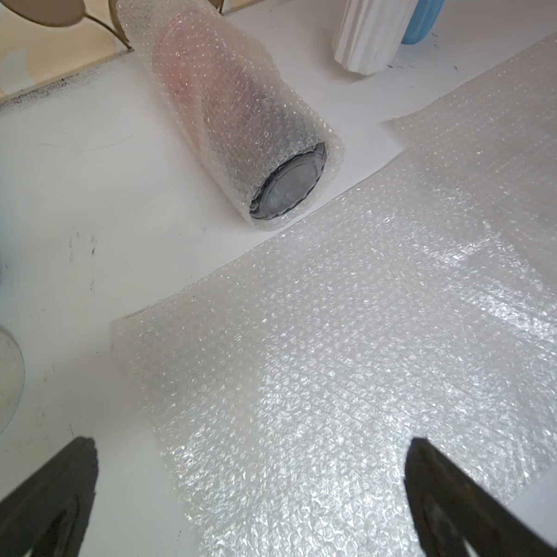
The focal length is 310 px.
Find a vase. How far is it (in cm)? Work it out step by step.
Pixel: (288, 193)
Edge pixels: (190, 142), (274, 84)
Size in the image = sqrt((274 - 190)^2 + (142 - 84)^2) = 102 px
Actual size ≈ 11.1 cm
Distance from the camera = focal length * actual size / size in the image = 310 * 11.1 / 102 = 33.7 cm
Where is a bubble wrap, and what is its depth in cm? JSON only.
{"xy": [230, 110], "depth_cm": 29.7}
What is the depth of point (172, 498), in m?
0.267
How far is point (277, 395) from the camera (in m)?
0.292
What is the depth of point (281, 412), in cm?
28.7
